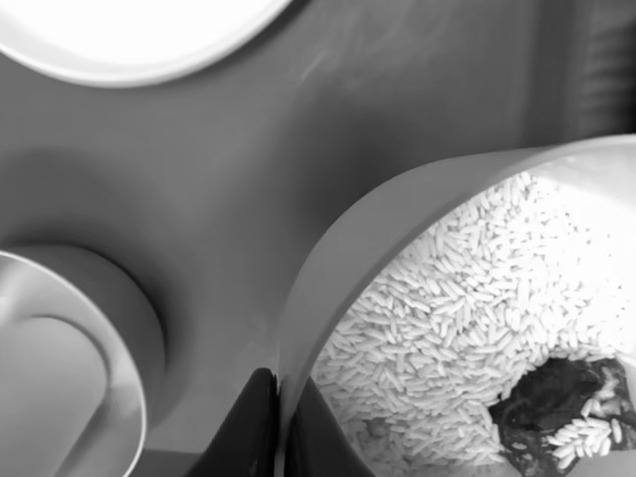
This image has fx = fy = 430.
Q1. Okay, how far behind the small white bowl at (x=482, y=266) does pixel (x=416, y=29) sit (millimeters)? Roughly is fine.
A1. 46 mm.

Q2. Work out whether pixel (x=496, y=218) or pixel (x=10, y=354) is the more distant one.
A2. Pixel (x=10, y=354).

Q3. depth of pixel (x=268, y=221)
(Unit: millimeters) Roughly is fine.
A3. 190 mm.

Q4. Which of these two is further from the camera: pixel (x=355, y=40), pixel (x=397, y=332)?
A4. Pixel (x=355, y=40).

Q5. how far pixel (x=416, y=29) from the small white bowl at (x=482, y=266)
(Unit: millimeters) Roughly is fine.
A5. 99 mm.

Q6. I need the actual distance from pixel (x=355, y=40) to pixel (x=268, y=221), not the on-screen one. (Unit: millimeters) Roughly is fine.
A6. 82 mm.

